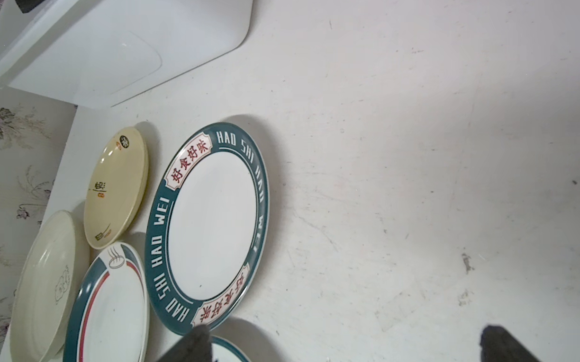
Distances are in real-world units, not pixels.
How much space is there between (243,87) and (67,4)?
0.495 ft

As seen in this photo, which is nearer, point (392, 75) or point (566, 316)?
point (566, 316)

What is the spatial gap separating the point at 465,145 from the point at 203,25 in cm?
26.5

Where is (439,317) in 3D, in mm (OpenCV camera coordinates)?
(86, 73, 175)

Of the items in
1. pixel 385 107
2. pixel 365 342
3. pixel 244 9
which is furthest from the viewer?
pixel 244 9

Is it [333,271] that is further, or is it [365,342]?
[333,271]

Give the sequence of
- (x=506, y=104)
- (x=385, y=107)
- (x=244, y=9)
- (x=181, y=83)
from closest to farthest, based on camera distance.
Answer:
(x=506, y=104) → (x=385, y=107) → (x=244, y=9) → (x=181, y=83)

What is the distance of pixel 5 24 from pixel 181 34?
35.8cm

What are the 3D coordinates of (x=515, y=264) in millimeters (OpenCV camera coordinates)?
(119, 42, 154)

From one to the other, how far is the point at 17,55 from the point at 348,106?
0.35m

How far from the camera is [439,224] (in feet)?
0.60

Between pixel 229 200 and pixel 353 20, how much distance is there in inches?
7.47

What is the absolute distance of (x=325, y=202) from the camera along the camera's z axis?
246 millimetres

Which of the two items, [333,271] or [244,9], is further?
[244,9]

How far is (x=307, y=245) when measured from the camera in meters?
0.25

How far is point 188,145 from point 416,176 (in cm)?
24.8

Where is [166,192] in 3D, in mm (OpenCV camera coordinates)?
(-131, 10, 377)

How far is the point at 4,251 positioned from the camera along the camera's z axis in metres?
0.69

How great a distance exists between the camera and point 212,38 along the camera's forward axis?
340 mm

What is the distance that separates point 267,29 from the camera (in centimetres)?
34.0

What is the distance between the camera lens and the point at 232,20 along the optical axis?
0.33 m

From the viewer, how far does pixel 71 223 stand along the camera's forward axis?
0.50 m

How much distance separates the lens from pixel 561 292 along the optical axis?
0.457ft
